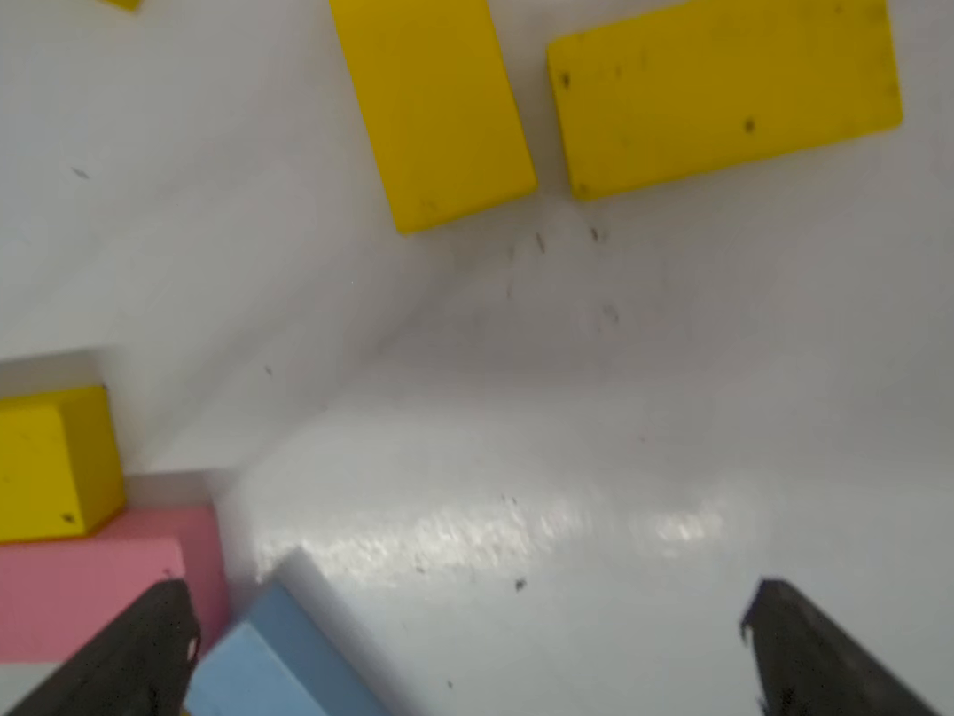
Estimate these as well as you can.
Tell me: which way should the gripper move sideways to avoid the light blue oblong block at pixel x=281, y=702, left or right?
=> right
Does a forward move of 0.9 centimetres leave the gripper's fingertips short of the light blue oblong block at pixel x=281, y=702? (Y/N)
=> Y
